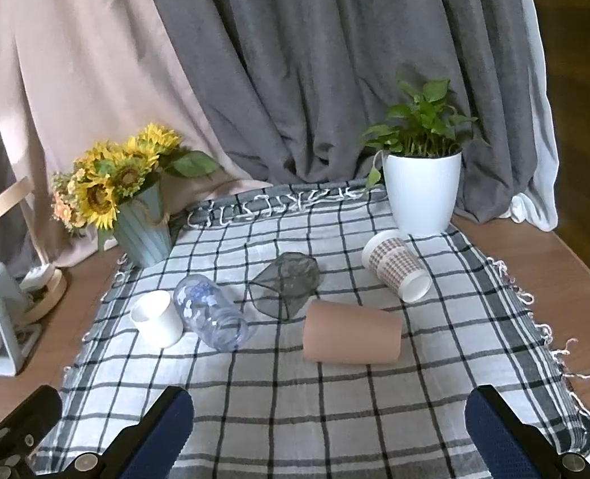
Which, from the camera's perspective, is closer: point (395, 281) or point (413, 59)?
point (395, 281)

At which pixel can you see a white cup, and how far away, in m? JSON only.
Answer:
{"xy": [157, 319], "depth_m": 0.449}

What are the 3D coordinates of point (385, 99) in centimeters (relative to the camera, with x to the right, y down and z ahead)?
(18.1, -30.0, 67.2)

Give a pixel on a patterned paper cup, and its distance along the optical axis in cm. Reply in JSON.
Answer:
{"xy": [397, 264], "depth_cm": 46.0}

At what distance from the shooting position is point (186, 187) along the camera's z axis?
76.1 centimetres

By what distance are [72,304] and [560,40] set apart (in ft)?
3.557

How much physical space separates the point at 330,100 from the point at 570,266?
52.6 cm

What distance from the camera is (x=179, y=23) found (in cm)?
58.0

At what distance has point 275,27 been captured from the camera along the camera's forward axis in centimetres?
58.2

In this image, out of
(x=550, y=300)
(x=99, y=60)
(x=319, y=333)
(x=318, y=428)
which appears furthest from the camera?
(x=99, y=60)

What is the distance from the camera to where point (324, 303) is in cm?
39.4

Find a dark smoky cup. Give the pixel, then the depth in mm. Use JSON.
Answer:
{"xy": [285, 284], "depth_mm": 551}

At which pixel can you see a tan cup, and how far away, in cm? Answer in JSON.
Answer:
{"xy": [352, 332], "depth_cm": 36.6}

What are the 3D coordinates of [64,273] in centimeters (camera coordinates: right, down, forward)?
(-63.1, 6.6, 79.5)

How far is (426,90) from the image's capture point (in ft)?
1.758

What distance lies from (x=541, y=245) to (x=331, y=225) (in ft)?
1.353

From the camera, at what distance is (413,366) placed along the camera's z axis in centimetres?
37.2

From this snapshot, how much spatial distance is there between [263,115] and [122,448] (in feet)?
2.211

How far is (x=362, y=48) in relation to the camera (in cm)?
62.1

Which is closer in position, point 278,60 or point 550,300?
point 550,300

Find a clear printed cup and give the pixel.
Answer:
(211,313)

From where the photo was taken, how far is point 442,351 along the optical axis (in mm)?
380
